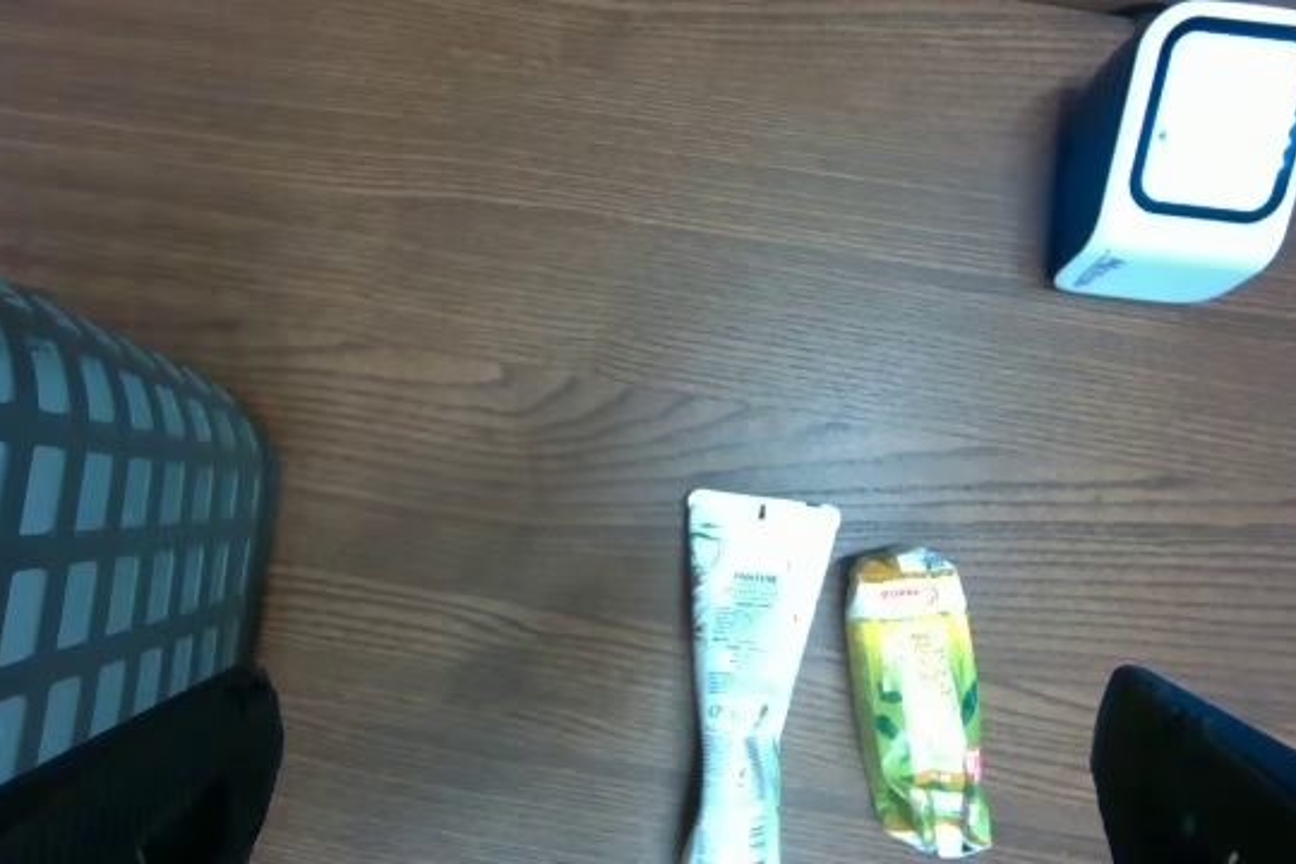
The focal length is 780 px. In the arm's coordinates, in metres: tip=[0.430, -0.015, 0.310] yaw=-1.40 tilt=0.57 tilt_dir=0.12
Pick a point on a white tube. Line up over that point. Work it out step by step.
White tube: at (759, 538)
Where the gripper would land: (651, 566)
Gap right in the image: about 0.054 m
Gap up in the image: about 0.016 m
Image right, in the arm's axes = (cos(yaw), sin(yaw)) = (cos(-1.40), sin(-1.40)) = (0.170, -0.985)
Image up, in the arm's axes = (-sin(yaw), cos(yaw)) = (0.985, 0.170)
Move = gap right * image right + gap up * image up = 0.054 * (0.170, -0.985) + 0.016 * (0.985, 0.170) = (0.025, -0.050) m
New position = tip + move = (0.430, -0.015) + (0.025, -0.050) = (0.455, -0.065) m
Length of the move = sqrt(0.025^2 + (-0.050)^2) = 0.056 m
Already lined up (within 0.02 m)? 0.056 >= 0.02, so no
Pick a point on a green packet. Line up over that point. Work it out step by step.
Green packet: at (908, 627)
Where the gripper would land: (651, 566)
Gap right in the image: about 0.122 m
Gap up in the image: about -0.025 m
Image right, in the arm's axes = (cos(yaw), sin(yaw)) = (cos(-1.40), sin(-1.40)) = (0.170, -0.985)
Image up, in the arm's axes = (-sin(yaw), cos(yaw)) = (0.985, 0.170)
Move = gap right * image right + gap up * image up = 0.122 * (0.170, -0.985) + (-0.025) * (0.985, 0.170) = (-0.004, -0.124) m
New position = tip + move = (0.430, -0.015) + (-0.004, -0.124) = (0.426, -0.139) m
Length of the move = sqrt((-0.004)^2 + (-0.124)^2) = 0.124 m
Already lined up (within 0.02 m)? 0.124 >= 0.02, so no
